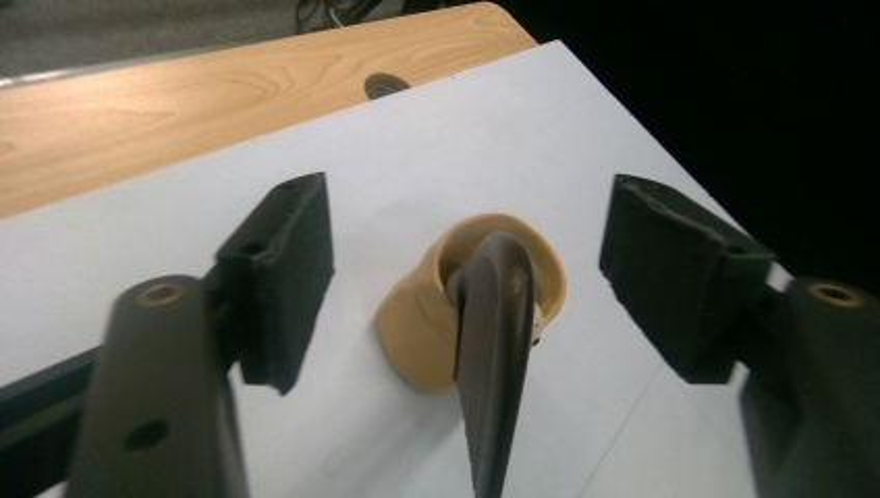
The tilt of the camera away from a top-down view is 38°.
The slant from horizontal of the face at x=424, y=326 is 85°.
